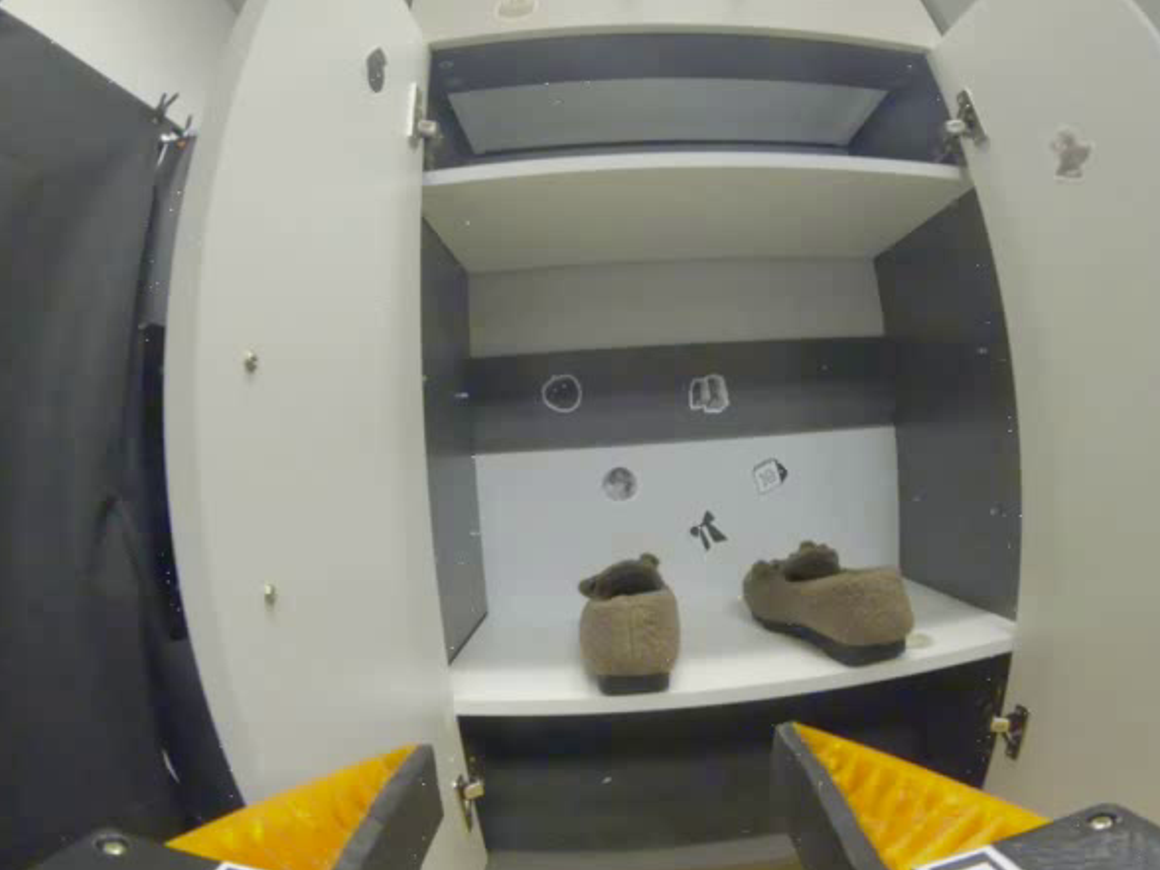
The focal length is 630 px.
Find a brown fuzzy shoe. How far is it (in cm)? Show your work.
Location: (628, 616)
Edges: (581, 628), (678, 621)
Apparent size = √((678 - 581)² + (628 - 621)²) = 97 px
Physical size ≈ 7.1 cm
Distance from the camera = focal length · physical size / apparent size = 630 · 7.1 / 97 = 46.1 cm
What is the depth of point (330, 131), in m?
0.275
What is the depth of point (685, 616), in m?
0.645
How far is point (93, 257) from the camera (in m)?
0.850
